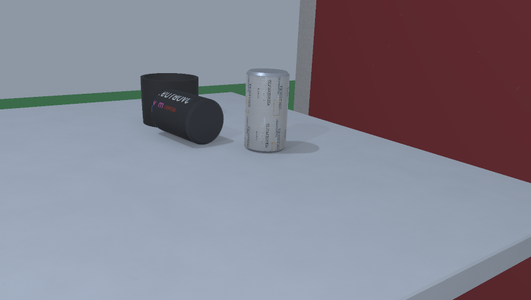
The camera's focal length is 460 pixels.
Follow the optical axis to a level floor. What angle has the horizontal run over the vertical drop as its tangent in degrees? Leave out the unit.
73
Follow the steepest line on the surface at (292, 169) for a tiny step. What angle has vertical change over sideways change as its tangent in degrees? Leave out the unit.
0
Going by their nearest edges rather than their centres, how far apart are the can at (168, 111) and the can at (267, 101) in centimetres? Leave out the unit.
4.0
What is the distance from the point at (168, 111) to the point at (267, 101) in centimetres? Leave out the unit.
16.8
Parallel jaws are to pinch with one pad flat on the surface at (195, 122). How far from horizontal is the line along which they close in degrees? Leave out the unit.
0
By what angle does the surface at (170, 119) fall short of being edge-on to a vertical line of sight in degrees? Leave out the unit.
0
